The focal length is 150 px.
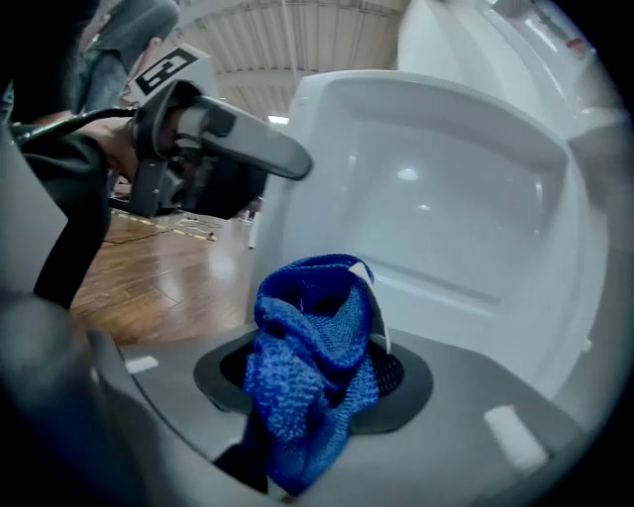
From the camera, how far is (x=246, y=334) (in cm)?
7.8

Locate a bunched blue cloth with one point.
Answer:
(308, 397)

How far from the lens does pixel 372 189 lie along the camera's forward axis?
0.528 ft

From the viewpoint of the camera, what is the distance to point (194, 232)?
1045 millimetres
